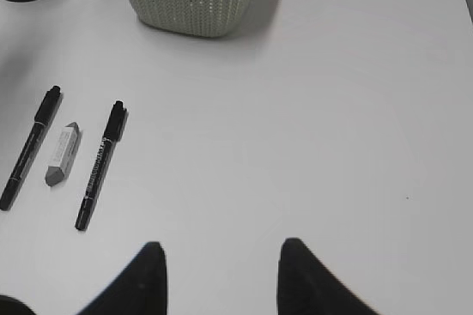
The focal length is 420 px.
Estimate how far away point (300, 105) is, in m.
0.440
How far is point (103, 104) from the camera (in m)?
0.426
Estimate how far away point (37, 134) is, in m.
0.393
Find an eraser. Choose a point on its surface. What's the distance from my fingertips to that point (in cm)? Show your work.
Where the fingertips would meet: at (224, 273), depth ~ 12.1 cm
Eraser: at (62, 154), depth ~ 37.5 cm
Forward = object depth - fingertip depth = 37.5 - 12.1 = 25.4 cm
Right of the fingertips ~ -14.6 cm
Down from the fingertips ~ -5.3 cm
Distance = sqrt(forward**2 + right**2 + down**2) = sqrt(25.4**2 + (-14.6)**2 + (-5.3)**2) = 29.8 cm
